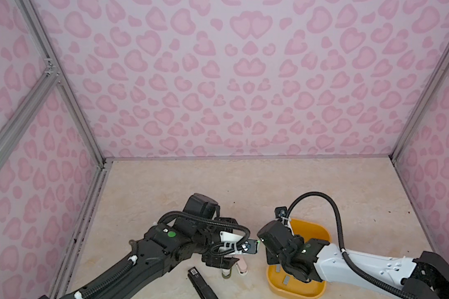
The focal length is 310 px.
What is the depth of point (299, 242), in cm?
69.8
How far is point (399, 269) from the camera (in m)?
0.50
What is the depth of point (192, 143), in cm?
122.2
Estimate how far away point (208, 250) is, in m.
0.69
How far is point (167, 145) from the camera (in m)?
1.23
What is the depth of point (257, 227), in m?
1.03
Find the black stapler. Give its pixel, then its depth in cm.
(209, 297), 84.8 cm
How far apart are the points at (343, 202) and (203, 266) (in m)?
0.54
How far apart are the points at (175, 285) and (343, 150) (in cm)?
83.2
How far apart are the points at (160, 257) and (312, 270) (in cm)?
30.4
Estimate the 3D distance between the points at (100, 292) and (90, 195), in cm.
81.0
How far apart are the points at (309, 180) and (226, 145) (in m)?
0.35
